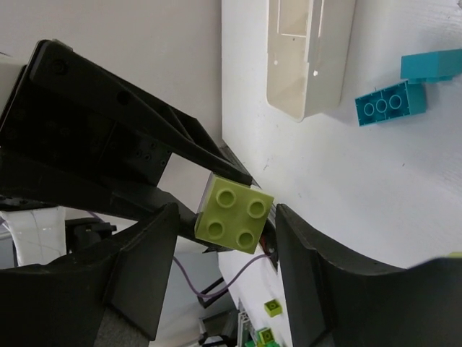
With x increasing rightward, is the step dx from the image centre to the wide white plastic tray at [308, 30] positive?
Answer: Yes
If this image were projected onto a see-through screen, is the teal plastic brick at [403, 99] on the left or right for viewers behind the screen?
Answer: Left
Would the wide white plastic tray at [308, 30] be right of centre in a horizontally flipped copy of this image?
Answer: No
